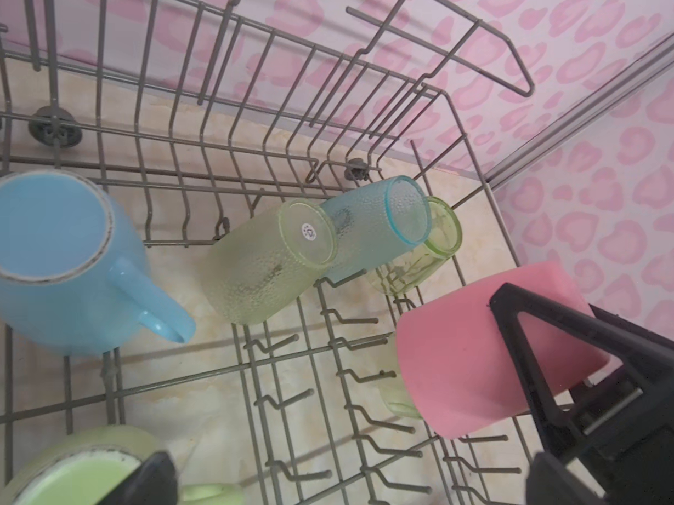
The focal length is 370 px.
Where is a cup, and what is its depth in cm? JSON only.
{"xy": [381, 214], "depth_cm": 29.5}
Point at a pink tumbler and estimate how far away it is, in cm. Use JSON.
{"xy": [454, 361], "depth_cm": 20.7}
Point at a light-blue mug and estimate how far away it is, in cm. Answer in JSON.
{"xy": [56, 251], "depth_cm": 17.0}
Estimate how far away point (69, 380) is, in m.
0.264
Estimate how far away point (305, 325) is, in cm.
39.2
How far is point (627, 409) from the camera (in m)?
0.141
